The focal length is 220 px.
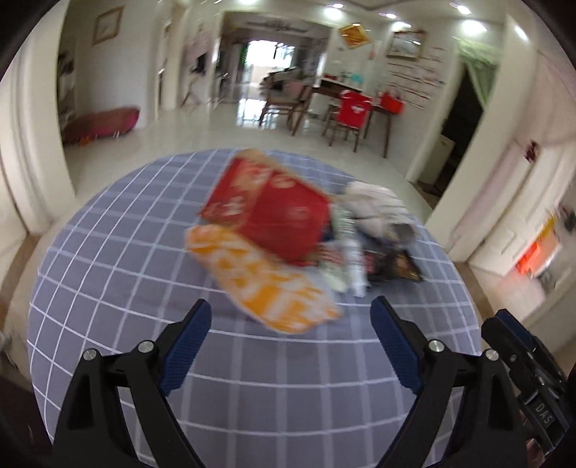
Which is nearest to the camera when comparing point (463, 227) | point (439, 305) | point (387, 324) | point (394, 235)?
point (387, 324)

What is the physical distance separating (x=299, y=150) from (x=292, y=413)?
2.45 metres

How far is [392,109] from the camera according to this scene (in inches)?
96.49

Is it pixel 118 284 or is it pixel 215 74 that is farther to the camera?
pixel 215 74

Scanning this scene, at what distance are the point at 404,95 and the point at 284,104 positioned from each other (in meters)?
1.71

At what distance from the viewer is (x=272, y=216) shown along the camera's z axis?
7.04 inches

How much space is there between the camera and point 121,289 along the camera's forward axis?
148mm

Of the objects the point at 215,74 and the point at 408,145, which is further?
the point at 215,74

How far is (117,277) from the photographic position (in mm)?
154

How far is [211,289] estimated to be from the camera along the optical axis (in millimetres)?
173

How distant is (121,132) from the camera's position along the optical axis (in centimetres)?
187.5

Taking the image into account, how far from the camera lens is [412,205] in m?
1.99

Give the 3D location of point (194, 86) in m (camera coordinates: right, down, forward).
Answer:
(-1.722, -2.814, 3.024)

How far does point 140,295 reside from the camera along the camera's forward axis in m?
0.15

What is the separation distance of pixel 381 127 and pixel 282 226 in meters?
3.56

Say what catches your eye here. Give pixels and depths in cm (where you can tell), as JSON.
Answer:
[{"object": "loosely heaped red packet", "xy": [274, 212], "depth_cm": 17.9}, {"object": "orange wrapper", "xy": [266, 284]}, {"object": "bench", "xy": [108, 288], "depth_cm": 14.4}]

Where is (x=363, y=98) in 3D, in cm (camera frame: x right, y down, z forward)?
(89.1, -172.2, 214.8)

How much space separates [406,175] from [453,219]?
127.7 centimetres
